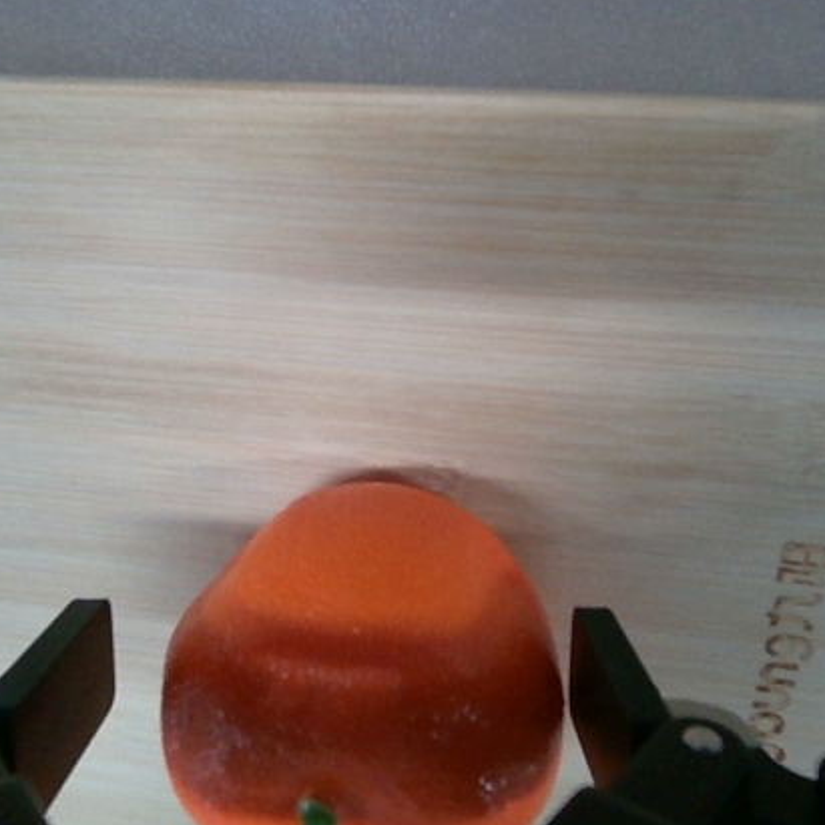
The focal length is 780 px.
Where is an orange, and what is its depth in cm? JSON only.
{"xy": [366, 669], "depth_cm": 12.1}
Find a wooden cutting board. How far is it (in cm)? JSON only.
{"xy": [691, 338], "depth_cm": 14.9}
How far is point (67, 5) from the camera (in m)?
0.159
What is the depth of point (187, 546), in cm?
18.2
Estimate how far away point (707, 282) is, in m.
0.145
